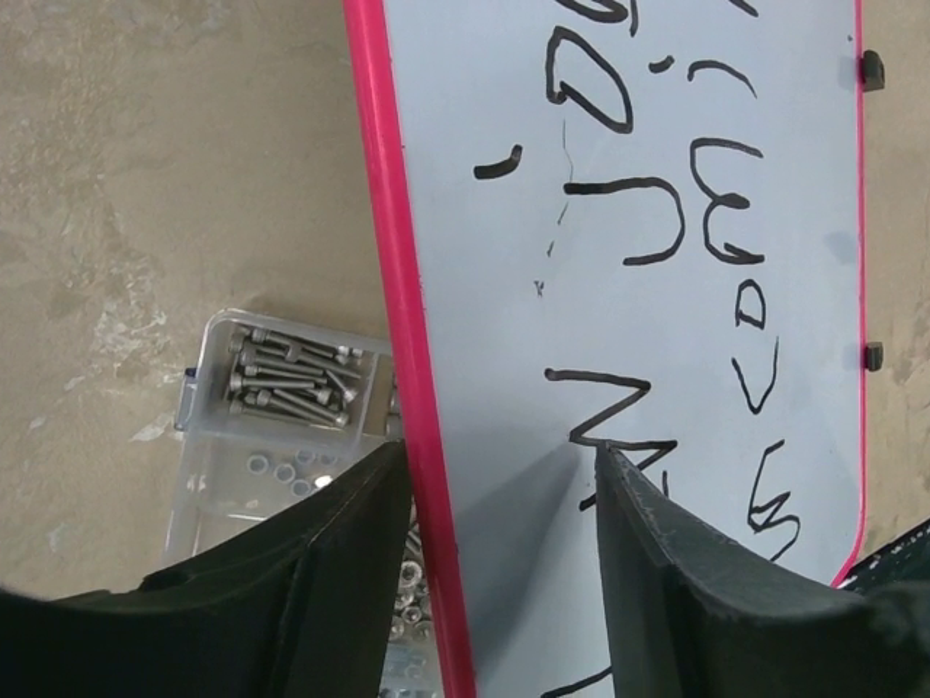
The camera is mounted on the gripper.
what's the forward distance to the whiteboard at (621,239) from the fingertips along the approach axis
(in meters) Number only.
0.055
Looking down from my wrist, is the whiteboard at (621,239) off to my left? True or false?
False.
